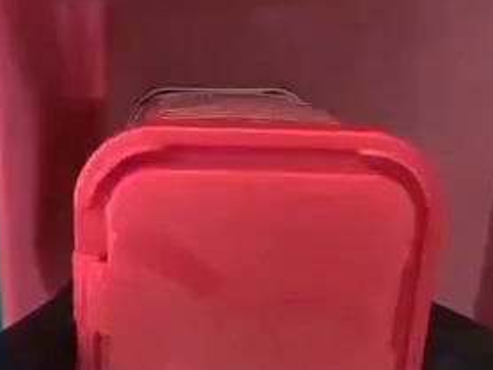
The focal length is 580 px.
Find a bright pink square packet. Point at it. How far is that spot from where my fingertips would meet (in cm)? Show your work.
Where the fingertips would meet: at (228, 308), depth ≈ 11.0 cm
Bright pink square packet: at (250, 316), depth ≈ 7.5 cm
Ahead = object depth - fingertip depth = 7.5 - 11.0 = -3.5 cm
Right of the fingertips ≈ 0.0 cm
Down from the fingertips ≈ -0.5 cm
Total distance = √(ahead² + right² + down²) = √((-3.5)² + 0.0² + (-0.5)²) = 3.5 cm
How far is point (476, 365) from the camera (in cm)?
7.0
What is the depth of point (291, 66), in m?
0.145
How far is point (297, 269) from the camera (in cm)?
7.4
